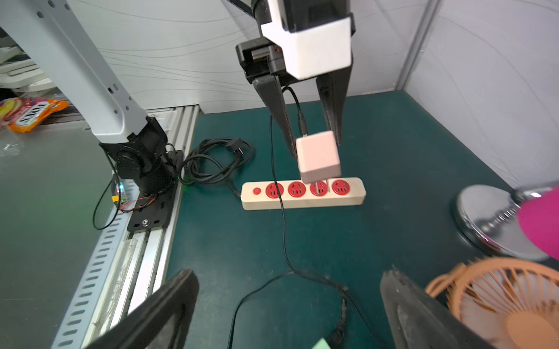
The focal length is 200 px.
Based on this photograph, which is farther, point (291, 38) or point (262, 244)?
point (262, 244)

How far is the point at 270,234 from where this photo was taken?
1.233ft

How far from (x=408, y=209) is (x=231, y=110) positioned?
1.968 ft

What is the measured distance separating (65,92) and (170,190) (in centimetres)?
21.9

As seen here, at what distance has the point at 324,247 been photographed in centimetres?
36.2

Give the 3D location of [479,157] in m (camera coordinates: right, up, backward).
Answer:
(0.509, 0.031, -0.513)

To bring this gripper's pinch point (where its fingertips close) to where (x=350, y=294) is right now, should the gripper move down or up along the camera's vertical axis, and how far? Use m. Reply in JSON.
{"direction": "down", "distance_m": 0.135}

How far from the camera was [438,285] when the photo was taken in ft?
0.930

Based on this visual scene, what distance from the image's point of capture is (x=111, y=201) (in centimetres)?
41.7

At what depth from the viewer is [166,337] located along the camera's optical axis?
3.03 inches

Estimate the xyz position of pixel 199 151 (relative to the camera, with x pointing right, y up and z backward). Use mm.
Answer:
(-216, 43, -490)

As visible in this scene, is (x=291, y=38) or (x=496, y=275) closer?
(x=291, y=38)

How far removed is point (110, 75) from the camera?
270mm

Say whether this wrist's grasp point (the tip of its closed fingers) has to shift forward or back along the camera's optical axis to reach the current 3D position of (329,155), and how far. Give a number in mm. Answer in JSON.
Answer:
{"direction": "forward", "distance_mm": 87}

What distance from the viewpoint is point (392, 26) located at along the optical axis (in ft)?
1.942

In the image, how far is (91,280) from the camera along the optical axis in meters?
0.320

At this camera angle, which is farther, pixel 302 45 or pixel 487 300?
pixel 487 300

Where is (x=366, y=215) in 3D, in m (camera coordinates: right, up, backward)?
(0.169, -0.088, -0.408)

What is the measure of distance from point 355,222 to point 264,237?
0.184 meters

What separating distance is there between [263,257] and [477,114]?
2.041 feet

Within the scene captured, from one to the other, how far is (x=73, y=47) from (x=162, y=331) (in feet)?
1.049

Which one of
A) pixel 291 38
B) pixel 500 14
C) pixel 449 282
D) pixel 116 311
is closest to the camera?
pixel 291 38

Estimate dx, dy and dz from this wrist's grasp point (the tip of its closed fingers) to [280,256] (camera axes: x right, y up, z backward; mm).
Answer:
(-10, -93, -254)

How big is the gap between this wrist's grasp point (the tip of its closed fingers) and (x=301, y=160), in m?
0.110

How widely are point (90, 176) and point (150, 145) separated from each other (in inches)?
10.36

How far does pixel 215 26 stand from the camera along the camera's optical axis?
52.4 cm

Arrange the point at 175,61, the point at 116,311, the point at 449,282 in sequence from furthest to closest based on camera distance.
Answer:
the point at 175,61
the point at 116,311
the point at 449,282
